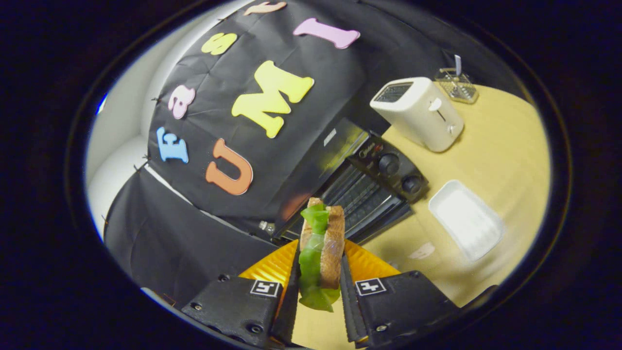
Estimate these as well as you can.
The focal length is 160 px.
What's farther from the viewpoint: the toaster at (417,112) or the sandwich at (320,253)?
the toaster
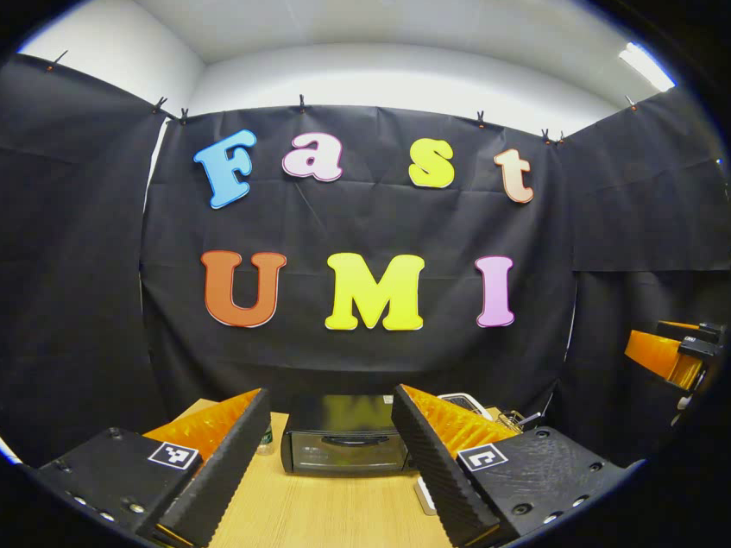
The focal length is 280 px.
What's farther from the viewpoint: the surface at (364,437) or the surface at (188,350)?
the surface at (188,350)
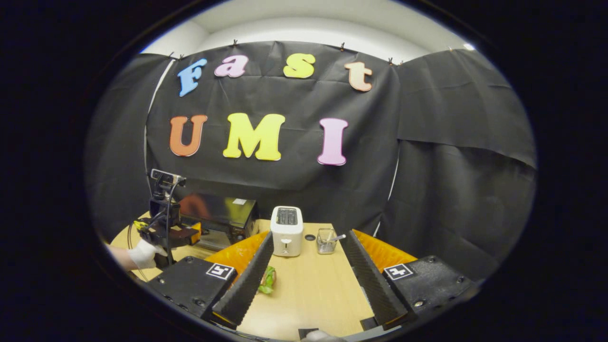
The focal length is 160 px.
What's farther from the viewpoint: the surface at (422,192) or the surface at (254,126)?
the surface at (254,126)
